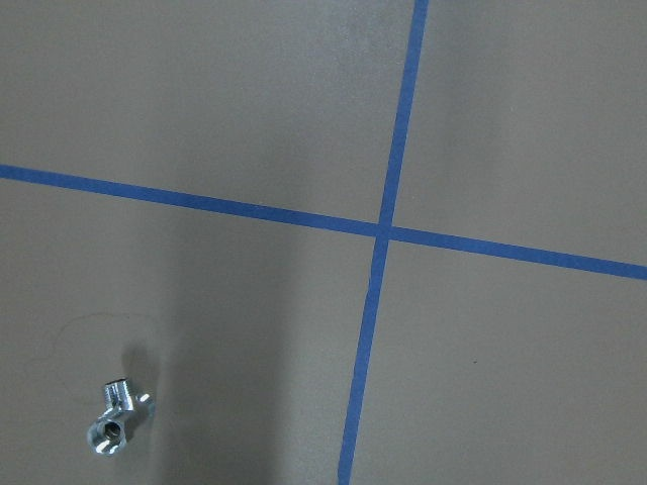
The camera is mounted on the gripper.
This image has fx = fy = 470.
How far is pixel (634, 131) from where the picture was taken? Roughly 13.4 in.
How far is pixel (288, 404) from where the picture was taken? Roughly 13.6 in.
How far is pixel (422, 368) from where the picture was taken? Roughly 13.5 in.
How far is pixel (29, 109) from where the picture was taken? Roughly 13.7 in.
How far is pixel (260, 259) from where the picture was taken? Roughly 13.6 in.
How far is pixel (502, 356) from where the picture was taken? Roughly 13.5 in.
